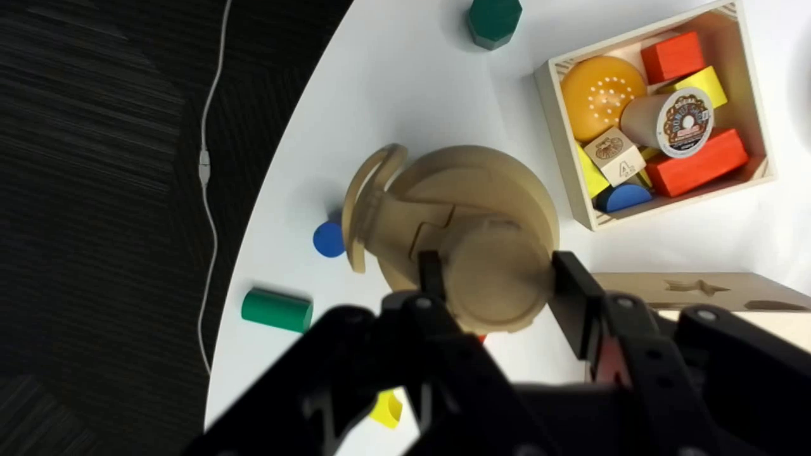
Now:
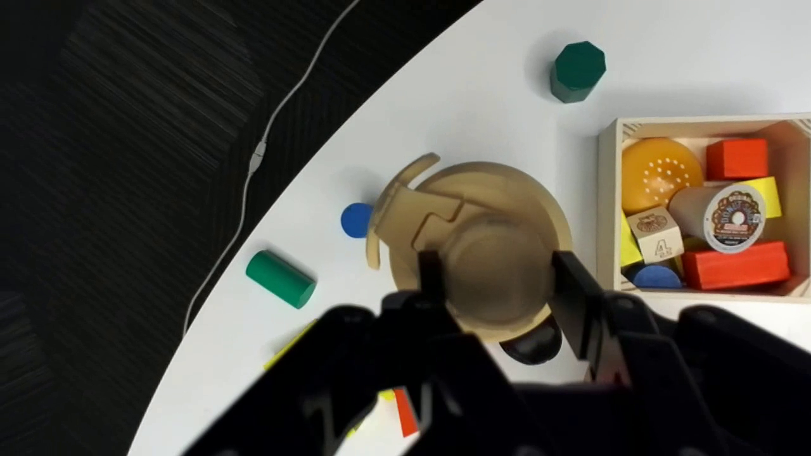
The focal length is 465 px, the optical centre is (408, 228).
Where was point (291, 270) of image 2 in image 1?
[284, 299]
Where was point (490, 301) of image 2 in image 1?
moved
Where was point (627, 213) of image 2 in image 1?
[582, 143]
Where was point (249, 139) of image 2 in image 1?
[189, 152]
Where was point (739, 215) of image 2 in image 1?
[688, 119]
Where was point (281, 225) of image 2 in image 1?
[260, 259]
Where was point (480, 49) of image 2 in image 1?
[390, 21]
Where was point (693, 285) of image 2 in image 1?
[662, 192]
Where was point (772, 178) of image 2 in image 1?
[710, 68]
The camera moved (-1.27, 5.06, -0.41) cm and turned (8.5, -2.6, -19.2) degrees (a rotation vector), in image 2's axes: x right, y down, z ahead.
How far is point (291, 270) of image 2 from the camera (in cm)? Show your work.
Match in image 1: (284, 299)
Lens distortion: small
With the camera's turn undone = (284, 299) rotated by (-8.5, 2.6, 19.2) degrees = (275, 326)
Shift in y = 326 − 270 = 56 px
Pixels from centre = 326 − 228 = 98 px
Depth = (focal length × move down − pixels from centre × move ahead) ÷ shift = (465 × 5.06 − 98 × (-0.41)) ÷ 56 = (2352.9 − (-40.18)) ÷ 56 = 2393.08 ÷ 56 = 42.7 cm
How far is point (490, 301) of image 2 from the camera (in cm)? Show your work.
Match in image 1: it moved, so can't triangulate
Estimated depth ≈ 15.9 cm
